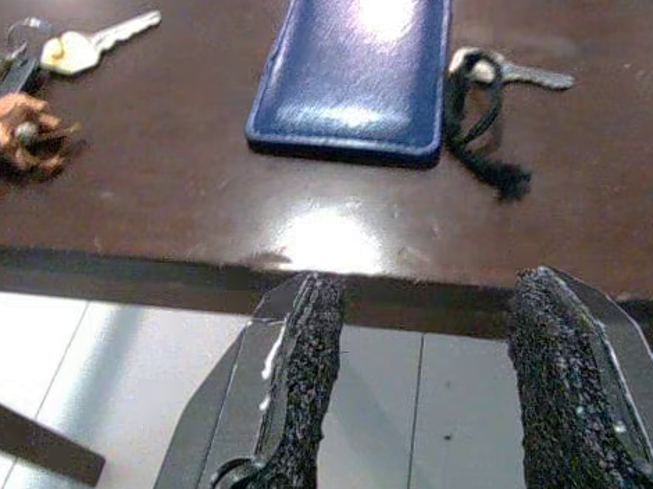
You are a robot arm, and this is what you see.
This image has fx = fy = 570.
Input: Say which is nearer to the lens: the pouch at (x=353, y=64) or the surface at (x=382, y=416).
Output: The pouch at (x=353, y=64)
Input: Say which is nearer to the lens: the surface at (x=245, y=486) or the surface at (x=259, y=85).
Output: The surface at (x=245, y=486)
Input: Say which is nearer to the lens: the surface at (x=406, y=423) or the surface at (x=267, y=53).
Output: The surface at (x=267, y=53)
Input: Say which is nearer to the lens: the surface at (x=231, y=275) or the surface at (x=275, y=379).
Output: The surface at (x=275, y=379)
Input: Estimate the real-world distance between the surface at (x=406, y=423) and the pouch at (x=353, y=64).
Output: 70.9 centimeters
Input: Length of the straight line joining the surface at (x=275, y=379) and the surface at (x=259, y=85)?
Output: 17.0 centimeters
